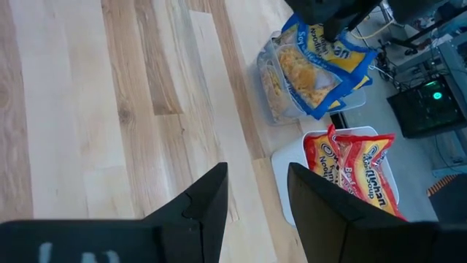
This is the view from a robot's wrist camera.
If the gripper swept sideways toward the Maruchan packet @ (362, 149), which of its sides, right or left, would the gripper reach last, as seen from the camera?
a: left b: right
b
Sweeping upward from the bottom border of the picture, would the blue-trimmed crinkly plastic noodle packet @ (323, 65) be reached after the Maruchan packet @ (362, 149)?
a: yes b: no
a
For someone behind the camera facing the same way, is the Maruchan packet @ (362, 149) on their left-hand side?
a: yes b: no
b
